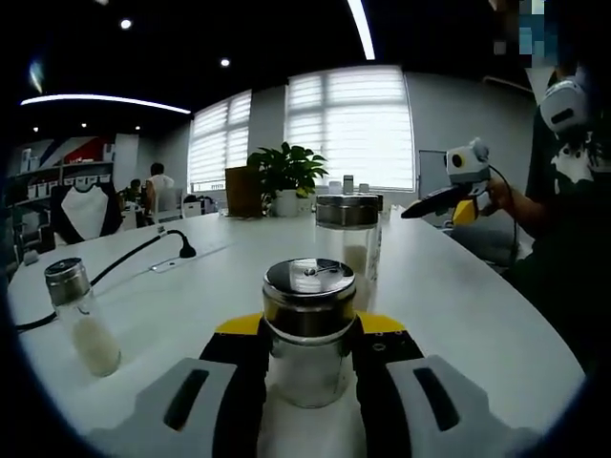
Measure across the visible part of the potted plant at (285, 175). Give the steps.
Real size ~ 34.4 cm
Endpoints: (255, 151), (310, 194)
Size in the image = sqrt((310 - 255)**2 + (194 - 151)**2) = 70 px
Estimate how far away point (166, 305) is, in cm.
17.7
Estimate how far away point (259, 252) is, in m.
0.401
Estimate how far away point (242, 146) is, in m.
2.925
